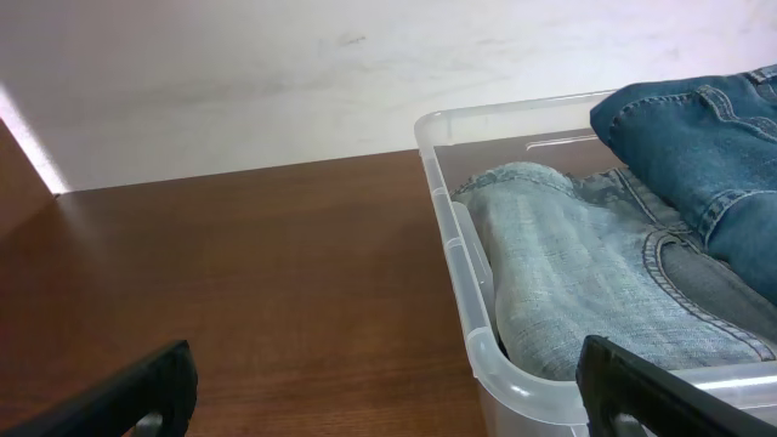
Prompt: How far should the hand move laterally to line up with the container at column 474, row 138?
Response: 3.0 in to the right

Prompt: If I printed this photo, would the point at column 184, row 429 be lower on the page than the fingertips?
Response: Yes

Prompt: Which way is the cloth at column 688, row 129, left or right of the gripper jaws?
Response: Right

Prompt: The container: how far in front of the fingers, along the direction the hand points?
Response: 11.1 in

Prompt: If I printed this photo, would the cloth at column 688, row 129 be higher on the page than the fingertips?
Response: Yes

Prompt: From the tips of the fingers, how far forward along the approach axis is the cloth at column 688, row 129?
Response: 7.9 in

